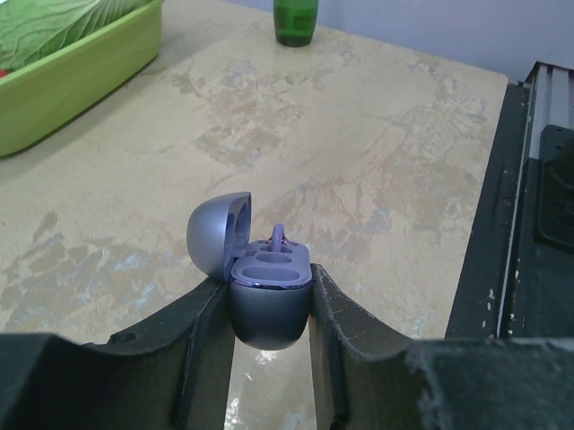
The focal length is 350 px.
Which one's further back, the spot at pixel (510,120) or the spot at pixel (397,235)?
The spot at pixel (510,120)
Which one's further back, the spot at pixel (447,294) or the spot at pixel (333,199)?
The spot at pixel (333,199)
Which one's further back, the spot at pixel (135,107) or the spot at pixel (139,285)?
The spot at pixel (135,107)
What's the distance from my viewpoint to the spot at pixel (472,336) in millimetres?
255 millimeters
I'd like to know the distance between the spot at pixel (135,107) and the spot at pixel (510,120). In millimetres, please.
478 millimeters
